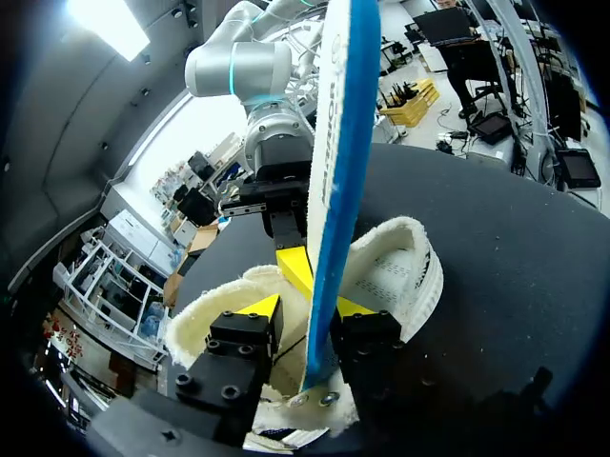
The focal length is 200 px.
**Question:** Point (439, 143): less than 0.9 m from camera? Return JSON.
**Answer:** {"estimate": false}

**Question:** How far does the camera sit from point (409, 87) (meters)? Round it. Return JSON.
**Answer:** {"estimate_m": 1.7}

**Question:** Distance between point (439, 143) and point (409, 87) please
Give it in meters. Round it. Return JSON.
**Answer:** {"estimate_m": 1.1}

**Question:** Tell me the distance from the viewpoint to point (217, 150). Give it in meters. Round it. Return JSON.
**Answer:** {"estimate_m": 3.8}

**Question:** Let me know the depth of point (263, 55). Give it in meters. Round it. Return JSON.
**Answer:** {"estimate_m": 0.2}

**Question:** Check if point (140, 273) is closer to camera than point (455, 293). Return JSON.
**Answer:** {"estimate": false}

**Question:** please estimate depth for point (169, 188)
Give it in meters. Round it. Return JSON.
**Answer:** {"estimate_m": 3.8}

